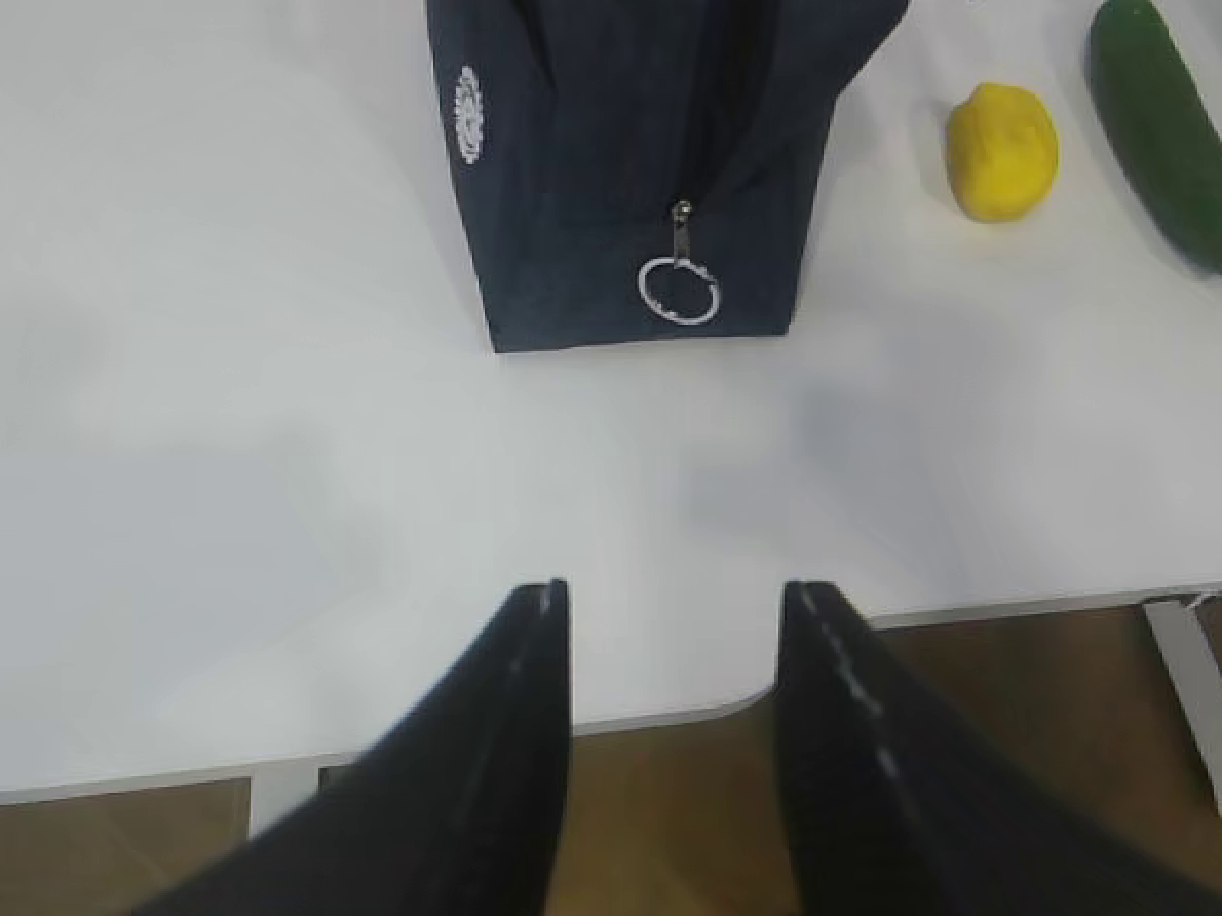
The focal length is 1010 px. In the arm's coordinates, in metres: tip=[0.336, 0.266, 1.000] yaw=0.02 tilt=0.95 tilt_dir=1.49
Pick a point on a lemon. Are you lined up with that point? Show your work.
Lemon: at (1001, 148)
Going straight down, the gripper lands at: (555, 907)
Gap right in the picture ≈ 0.173 m
Gap up in the picture ≈ 0.299 m
Picture right, in the arm's axes = (cos(yaw), sin(yaw)) = (cos(0.02), sin(0.02)) = (1.000, 0.020)
Picture up, in the arm's axes = (-sin(yaw), cos(yaw)) = (-0.020, 1.000)
Move = gap right × picture right + gap up × picture up = 0.173 × (1.000, 0.020) + 0.299 × (-0.020, 1.000) = (0.167, 0.302) m
Goal = tip + move = (0.336, 0.266) + (0.167, 0.302) = (0.503, 0.568) m
Distance to move = √(0.167² + 0.302²) = 0.345 m
Lined up (within 0.02 m)? 0.345 ≥ 0.02, so no
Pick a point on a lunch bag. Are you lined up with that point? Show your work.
Lunch bag: at (637, 128)
Going straight down, the gripper lands at: (555, 907)
Gap right in the picture ≈ 0.003 m
Gap up in the picture ≈ 0.201 m
Picture right, in the arm's axes = (cos(yaw), sin(yaw)) = (cos(0.02), sin(0.02)) = (1.000, 0.020)
Picture up, in the arm's axes = (-sin(yaw), cos(yaw)) = (-0.020, 1.000)
Move = gap right × picture right + gap up × picture up = 0.003 × (1.000, 0.020) + 0.201 × (-0.020, 1.000) = (-0.001, 0.201) m
Goal = tip + move = (0.336, 0.266) + (-0.001, 0.201) = (0.335, 0.467) m
Distance to move = √((-0.001)² + 0.201²) = 0.201 m
Lined up (within 0.02 m)? 0.201 ≥ 0.02, so no
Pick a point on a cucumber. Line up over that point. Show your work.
Cucumber: at (1175, 132)
Going straight down, the gripper lands at: (555, 907)
Gap right in the picture ≈ 0.252 m
Gap up in the picture ≈ 0.310 m
Picture right, in the arm's axes = (cos(yaw), sin(yaw)) = (cos(0.02), sin(0.02)) = (1.000, 0.020)
Picture up, in the arm's axes = (-sin(yaw), cos(yaw)) = (-0.020, 1.000)
Move = gap right × picture right + gap up × picture up = 0.252 × (1.000, 0.020) + 0.310 × (-0.020, 1.000) = (0.246, 0.315) m
Goal = tip + move = (0.336, 0.266) + (0.246, 0.315) = (0.582, 0.581) m
Distance to move = √(0.246² + 0.315²) = 0.400 m
Lined up before moving (within 0.02 m)? 0.400 ≥ 0.02, so no
